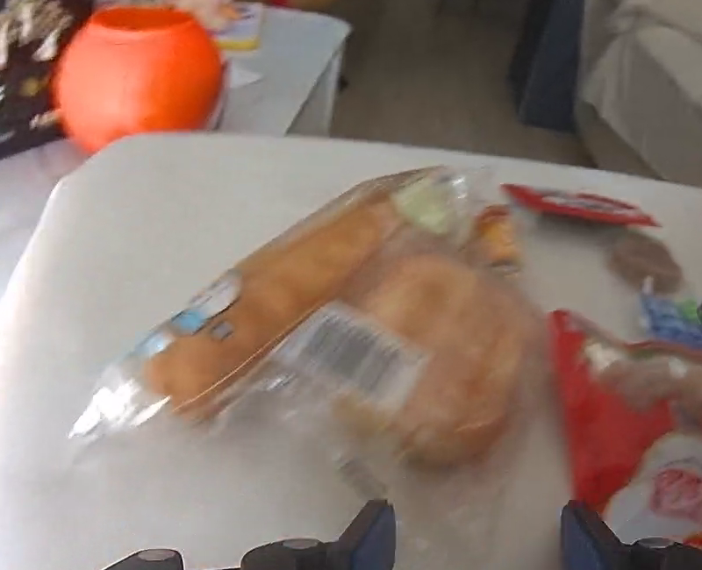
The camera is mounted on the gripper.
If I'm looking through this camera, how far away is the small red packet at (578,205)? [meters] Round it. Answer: 0.32 meters
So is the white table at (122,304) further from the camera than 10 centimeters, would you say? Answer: yes
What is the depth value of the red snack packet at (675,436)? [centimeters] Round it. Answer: 18 centimeters
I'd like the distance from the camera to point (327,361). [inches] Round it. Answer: 7 inches
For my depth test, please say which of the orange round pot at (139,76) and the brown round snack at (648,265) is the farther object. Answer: the orange round pot
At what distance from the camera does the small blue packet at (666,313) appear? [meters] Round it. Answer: 0.27 meters
